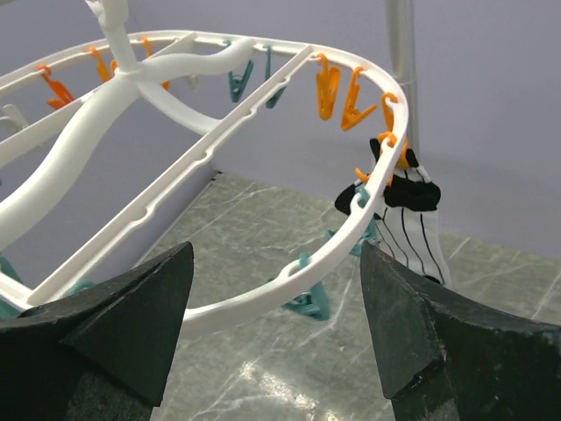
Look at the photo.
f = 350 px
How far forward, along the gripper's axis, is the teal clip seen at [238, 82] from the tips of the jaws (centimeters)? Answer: The teal clip seen at [238, 82]: 23.9 centimeters.
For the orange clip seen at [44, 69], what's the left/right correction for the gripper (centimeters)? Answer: About 23.9 centimeters to the left, I think.
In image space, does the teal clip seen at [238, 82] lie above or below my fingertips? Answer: The teal clip seen at [238, 82] appears above the fingertips in the 2D image.
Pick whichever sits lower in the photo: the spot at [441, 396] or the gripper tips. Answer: In the photo, the spot at [441, 396] appears lower than the gripper tips.
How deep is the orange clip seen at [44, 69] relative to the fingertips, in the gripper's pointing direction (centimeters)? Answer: Something like 24.2 centimeters.
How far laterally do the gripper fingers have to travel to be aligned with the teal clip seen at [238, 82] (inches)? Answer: Maybe 1.8 inches to the left.
